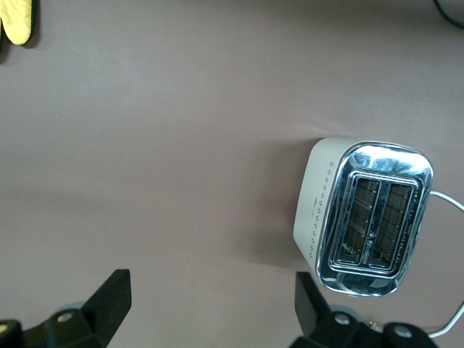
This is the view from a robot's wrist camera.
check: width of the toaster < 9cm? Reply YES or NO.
NO.
